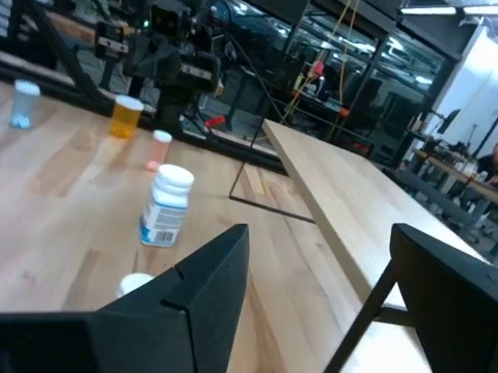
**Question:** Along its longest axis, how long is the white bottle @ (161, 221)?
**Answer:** 3.6 inches

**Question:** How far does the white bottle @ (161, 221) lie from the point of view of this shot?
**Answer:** 14.2 inches

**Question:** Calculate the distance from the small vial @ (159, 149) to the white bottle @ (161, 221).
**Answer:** 8.1 inches

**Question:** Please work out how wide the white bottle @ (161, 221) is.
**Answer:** 1.5 inches

